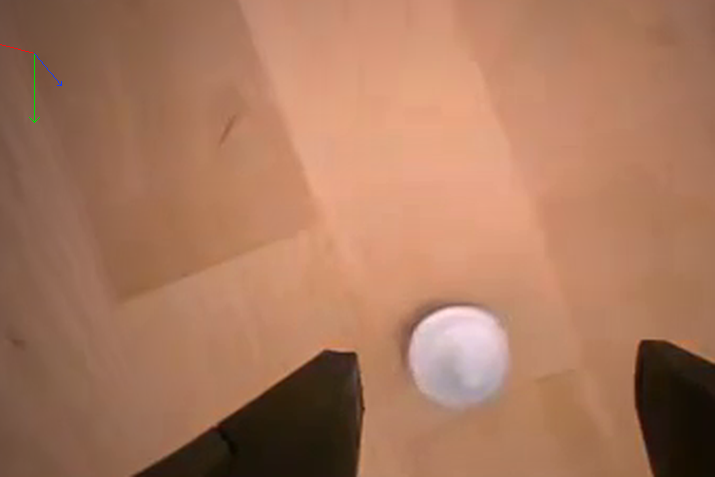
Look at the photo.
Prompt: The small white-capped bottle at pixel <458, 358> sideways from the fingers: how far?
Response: left by 7 millimetres

